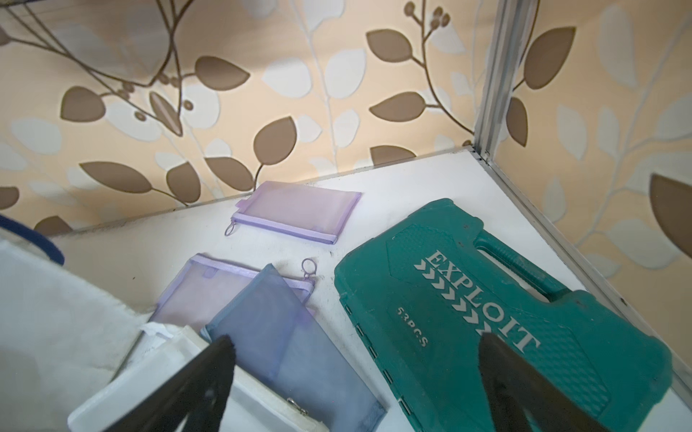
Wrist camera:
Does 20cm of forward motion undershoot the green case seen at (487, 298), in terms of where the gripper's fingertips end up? Nope.
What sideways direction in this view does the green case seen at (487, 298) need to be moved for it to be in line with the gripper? Left.
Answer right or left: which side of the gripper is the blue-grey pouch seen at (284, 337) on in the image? Left.
